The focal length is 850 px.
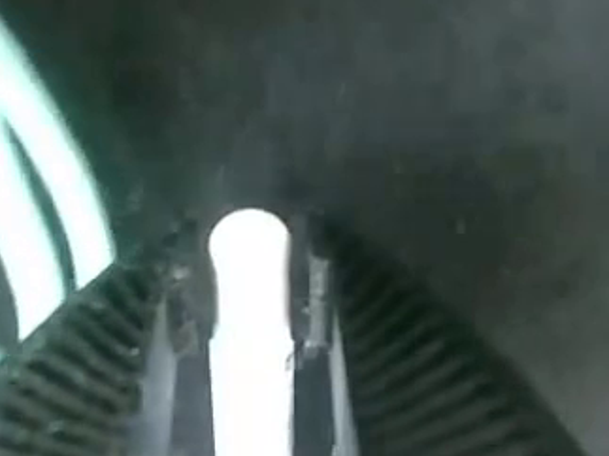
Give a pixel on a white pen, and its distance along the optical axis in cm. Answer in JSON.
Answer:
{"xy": [251, 334], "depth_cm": 12.7}

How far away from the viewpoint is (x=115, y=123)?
12.2 centimetres

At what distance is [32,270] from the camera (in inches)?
5.32

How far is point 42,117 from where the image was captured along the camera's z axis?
12.2 cm

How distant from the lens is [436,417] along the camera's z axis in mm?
94

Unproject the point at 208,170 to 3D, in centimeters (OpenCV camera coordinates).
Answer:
(-1.4, -0.8, 12.6)

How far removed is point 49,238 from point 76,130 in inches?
0.76

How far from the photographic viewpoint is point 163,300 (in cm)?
11.2

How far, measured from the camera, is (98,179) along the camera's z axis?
12.8 centimetres

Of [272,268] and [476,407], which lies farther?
[272,268]

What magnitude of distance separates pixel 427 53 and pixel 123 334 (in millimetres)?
53

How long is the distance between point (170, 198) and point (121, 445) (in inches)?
1.79

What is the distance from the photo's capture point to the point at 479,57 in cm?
11.3

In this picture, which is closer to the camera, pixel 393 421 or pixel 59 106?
pixel 393 421

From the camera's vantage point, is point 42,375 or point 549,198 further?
point 549,198

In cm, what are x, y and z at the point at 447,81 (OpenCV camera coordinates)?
(2.0, -2.0, 11.5)

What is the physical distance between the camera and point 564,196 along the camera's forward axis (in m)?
0.125
